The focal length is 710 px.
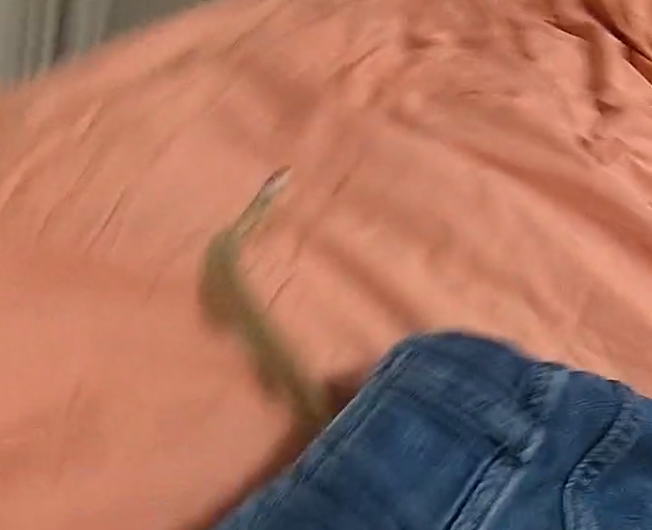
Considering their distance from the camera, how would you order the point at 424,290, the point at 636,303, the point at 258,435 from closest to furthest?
1. the point at 258,435
2. the point at 424,290
3. the point at 636,303

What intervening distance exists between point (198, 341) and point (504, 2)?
2.151 feet

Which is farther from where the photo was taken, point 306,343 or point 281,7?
point 281,7

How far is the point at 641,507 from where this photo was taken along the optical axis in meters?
0.241

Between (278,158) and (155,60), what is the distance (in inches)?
3.88

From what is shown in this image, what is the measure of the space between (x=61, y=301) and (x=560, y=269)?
25.6 cm

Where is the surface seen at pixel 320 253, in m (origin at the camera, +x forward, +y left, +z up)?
(0.320, 0.002, 0.006)

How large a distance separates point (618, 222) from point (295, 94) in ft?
0.704

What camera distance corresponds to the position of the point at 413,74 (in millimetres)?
509

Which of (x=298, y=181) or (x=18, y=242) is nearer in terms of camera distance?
(x=18, y=242)

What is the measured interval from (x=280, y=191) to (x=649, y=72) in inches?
24.24

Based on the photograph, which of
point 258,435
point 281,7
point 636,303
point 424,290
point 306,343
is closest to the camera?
point 258,435

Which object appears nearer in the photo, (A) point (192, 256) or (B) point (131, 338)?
(B) point (131, 338)

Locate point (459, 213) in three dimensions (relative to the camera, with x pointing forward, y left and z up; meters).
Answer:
(0.370, -0.070, 0.028)

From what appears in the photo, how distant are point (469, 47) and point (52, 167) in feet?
1.333

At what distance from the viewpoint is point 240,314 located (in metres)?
0.275

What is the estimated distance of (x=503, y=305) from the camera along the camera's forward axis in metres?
0.338

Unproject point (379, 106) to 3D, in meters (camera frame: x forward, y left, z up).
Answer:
(0.411, -0.031, 0.094)

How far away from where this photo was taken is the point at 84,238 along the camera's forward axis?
268mm

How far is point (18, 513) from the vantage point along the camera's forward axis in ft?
0.595

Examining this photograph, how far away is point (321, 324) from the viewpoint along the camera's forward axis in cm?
28.9

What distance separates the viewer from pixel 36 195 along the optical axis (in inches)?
10.80

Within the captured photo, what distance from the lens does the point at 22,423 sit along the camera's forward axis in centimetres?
20.2
